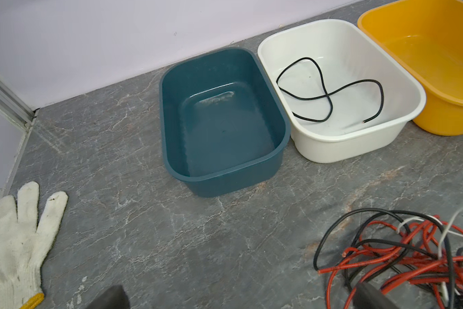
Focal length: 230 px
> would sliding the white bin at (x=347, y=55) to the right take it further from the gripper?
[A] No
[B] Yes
[B] Yes
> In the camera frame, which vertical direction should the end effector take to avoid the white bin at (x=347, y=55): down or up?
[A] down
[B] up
[A] down
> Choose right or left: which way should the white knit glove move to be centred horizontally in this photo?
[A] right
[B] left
[A] right
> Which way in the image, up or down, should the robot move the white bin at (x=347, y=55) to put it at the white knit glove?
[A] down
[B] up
[A] down
